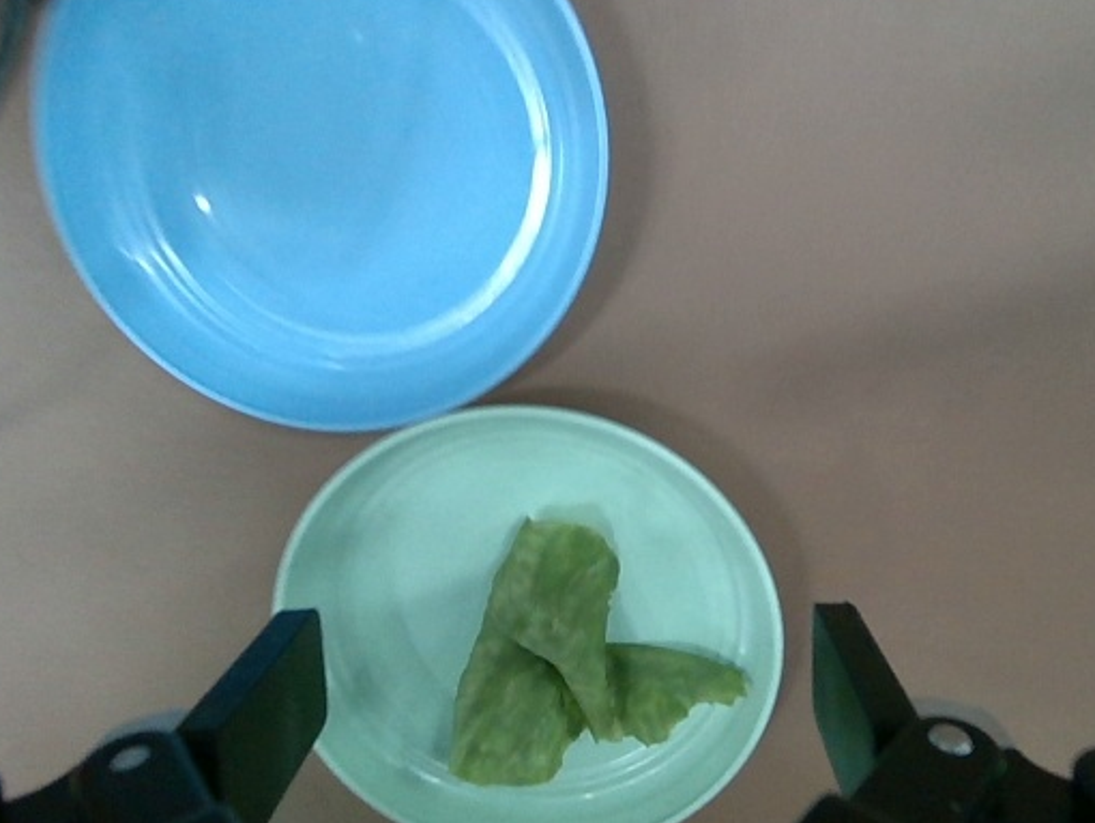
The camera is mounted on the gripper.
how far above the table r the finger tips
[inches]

5.9

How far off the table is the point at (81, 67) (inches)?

0.8

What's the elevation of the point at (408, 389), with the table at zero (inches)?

0.8

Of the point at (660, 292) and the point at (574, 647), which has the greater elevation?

point at (574, 647)

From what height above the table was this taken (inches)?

11.7

